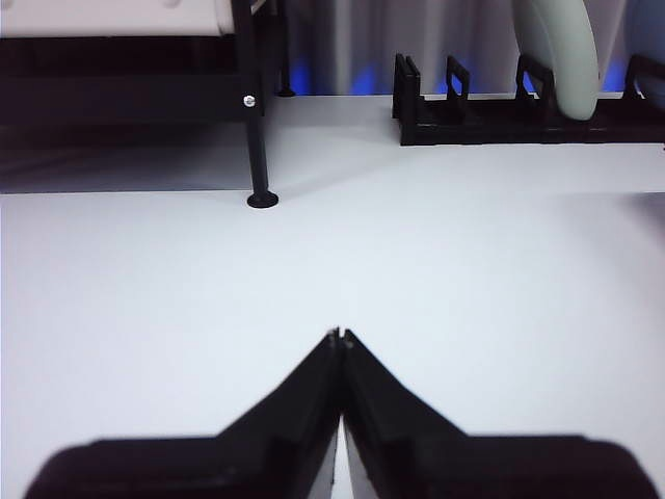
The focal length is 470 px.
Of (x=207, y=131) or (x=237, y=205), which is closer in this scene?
(x=237, y=205)

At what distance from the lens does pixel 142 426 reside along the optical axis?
237 millimetres

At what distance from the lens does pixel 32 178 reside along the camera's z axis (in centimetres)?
47.7

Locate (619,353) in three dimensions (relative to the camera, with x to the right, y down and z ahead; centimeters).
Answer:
(16.1, 6.0, 27.3)

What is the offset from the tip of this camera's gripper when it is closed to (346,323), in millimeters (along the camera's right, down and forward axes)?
(4, 20, 164)

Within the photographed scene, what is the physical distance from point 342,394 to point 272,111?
23.36 inches

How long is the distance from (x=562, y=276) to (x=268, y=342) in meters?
0.211

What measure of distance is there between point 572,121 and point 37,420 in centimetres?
56.9

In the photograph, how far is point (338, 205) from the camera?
0.428m

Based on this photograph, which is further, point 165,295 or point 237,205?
point 237,205

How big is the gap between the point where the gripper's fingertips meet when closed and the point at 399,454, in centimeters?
7.0

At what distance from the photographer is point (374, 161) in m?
0.509

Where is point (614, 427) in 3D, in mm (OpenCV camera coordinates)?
(135, 87, 233)

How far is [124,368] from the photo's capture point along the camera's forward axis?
0.880 ft

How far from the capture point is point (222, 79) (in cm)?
35.3

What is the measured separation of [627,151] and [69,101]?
549 millimetres

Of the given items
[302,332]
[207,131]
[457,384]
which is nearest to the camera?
[457,384]

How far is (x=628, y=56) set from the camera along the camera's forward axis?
63.3 centimetres

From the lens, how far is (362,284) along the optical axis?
1.083 feet

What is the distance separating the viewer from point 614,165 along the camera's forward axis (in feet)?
1.626

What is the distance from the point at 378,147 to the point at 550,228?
0.223m

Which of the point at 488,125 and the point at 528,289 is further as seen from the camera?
the point at 488,125

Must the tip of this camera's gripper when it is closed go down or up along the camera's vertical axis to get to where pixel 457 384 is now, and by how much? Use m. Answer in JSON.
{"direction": "down", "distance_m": 0.046}

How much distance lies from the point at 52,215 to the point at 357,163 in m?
0.291

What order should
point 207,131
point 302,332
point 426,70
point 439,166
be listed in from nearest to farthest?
point 302,332 < point 439,166 < point 207,131 < point 426,70

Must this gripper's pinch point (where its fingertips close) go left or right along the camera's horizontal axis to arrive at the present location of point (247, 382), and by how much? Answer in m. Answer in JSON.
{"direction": "left", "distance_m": 0.051}

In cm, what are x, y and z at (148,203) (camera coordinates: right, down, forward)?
(-17.5, -4.3, 43.0)
